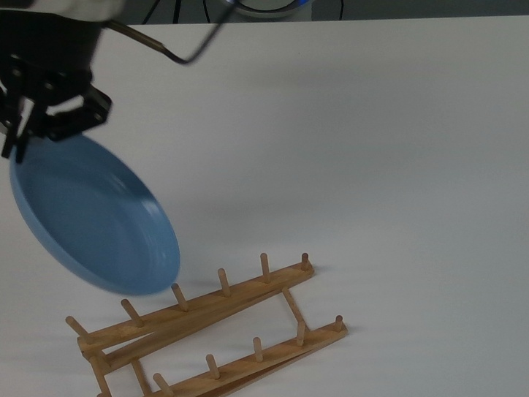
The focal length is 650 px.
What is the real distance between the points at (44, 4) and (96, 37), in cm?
6.1
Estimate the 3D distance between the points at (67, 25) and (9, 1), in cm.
5.3
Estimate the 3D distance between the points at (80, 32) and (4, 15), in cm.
5.6
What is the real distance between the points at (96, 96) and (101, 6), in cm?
10.5
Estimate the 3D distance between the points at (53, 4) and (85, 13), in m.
0.024
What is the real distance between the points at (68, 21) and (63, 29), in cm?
1.0
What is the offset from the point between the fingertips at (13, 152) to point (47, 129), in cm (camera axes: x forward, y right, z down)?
-2.7, 4.3, -1.5
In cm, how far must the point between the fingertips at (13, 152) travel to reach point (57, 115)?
6.0
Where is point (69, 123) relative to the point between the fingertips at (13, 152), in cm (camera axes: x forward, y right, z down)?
-3.8, 6.6, -1.9
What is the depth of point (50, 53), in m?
0.486
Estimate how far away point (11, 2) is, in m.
0.426
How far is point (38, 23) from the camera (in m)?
0.467
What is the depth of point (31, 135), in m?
0.571
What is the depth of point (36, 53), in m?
0.484
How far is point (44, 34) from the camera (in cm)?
47.4
